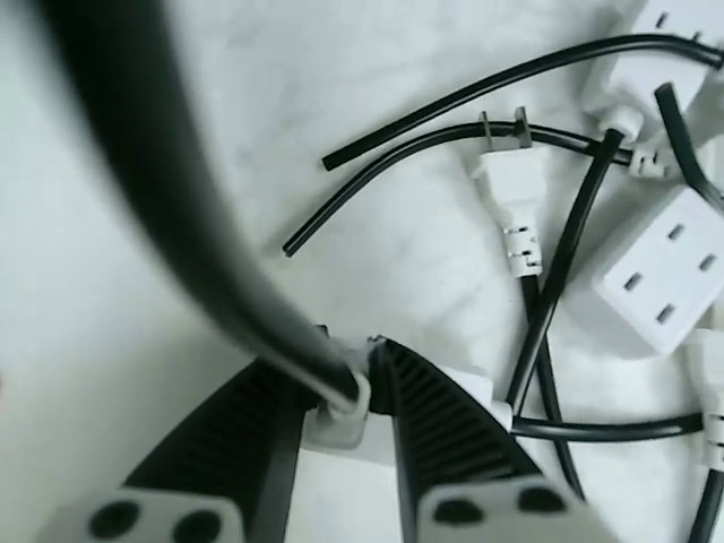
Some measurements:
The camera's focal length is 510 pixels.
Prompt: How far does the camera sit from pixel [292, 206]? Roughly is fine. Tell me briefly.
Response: Seen from the camera, pixel [292, 206] lies at a depth of 15cm.

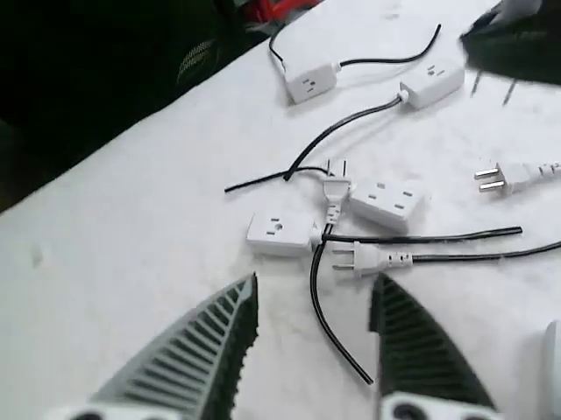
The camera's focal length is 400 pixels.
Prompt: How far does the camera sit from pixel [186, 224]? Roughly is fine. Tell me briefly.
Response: Seen from the camera, pixel [186, 224] lies at a depth of 33cm.

